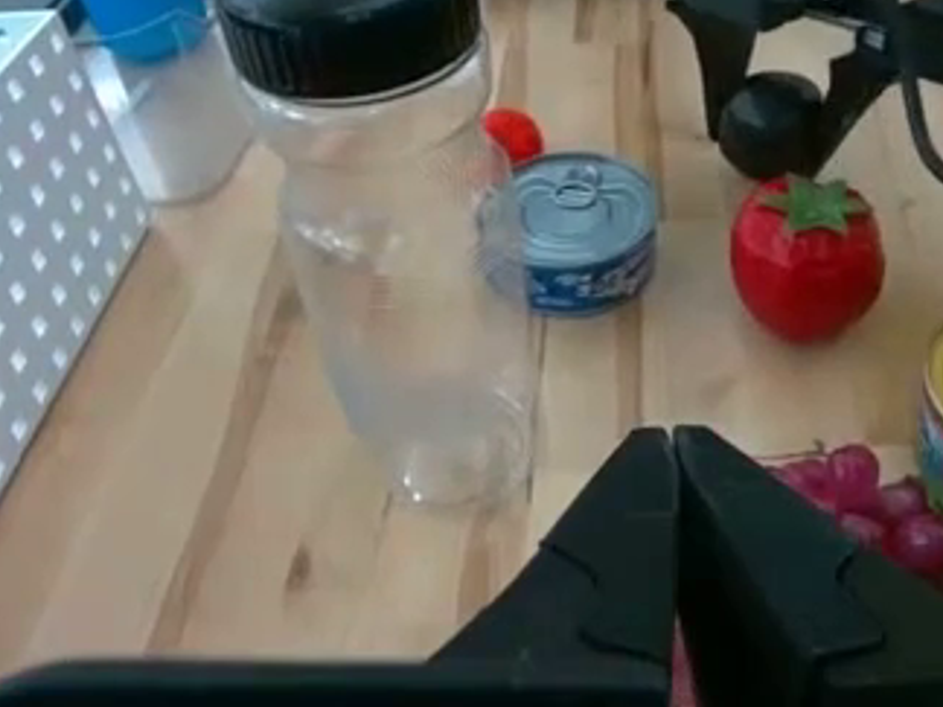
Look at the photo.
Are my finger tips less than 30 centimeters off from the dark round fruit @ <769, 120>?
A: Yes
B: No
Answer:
B: No
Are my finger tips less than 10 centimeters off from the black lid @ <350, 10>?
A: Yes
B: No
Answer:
B: No
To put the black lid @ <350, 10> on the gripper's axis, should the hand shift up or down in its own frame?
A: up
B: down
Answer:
A: up
